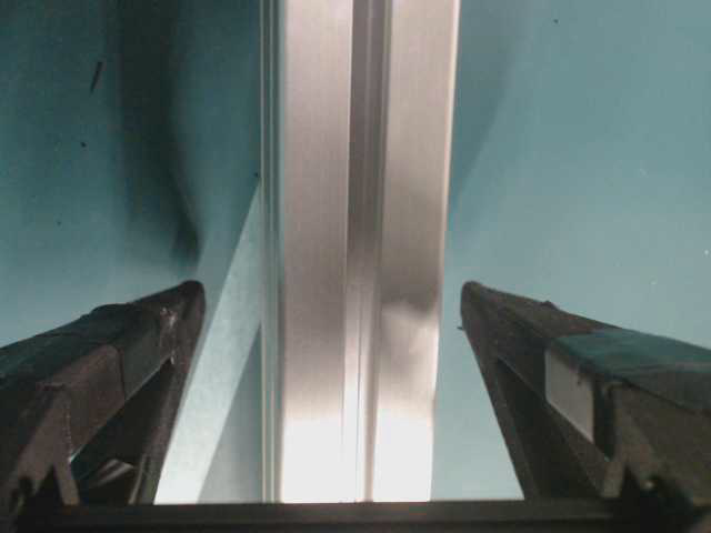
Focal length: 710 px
- camera-to-surface at <663, 108> distance (centimeters): 19.5
- spatial distance the surface at <669, 225> to the surface at <471, 421> (centimeters): 8.1
- the surface at <558, 23> depth (centimeters): 18.5
- line length the surface at <549, 118> to the surface at <501, 33> (centimeters): 2.6
- the surface at <669, 225> depth (from camera) (centimeters): 20.4
